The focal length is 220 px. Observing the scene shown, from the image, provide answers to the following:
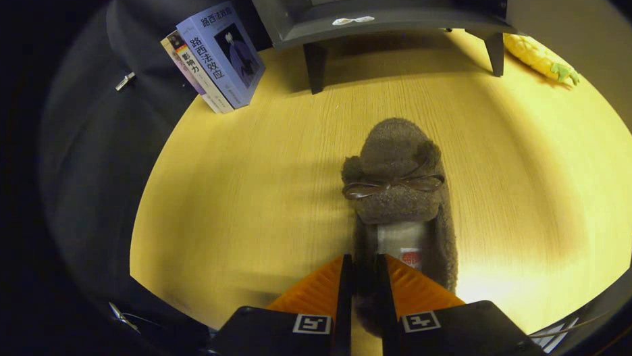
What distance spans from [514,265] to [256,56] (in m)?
0.58

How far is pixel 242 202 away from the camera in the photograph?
10.40 inches

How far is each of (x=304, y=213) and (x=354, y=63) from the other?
31.4cm

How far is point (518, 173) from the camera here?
159 millimetres

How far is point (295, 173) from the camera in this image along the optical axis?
25.8 cm

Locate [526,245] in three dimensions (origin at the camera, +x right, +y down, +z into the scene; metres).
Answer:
(0.184, 0.078, 0.123)

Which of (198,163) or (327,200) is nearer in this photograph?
(327,200)

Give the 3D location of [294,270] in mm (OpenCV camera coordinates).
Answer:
(-24, 101, 196)

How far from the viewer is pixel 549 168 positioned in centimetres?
14.2

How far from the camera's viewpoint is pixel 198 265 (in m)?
0.24

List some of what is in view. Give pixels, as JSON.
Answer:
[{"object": "fuzzy brown slipper", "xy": [398, 184]}]

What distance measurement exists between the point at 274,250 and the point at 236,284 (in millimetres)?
69

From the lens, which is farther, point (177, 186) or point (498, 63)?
point (177, 186)

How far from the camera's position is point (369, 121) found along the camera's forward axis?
0.860ft

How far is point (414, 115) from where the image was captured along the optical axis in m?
0.24

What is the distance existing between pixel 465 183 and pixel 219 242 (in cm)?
28.5

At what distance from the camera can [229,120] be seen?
14.79 inches
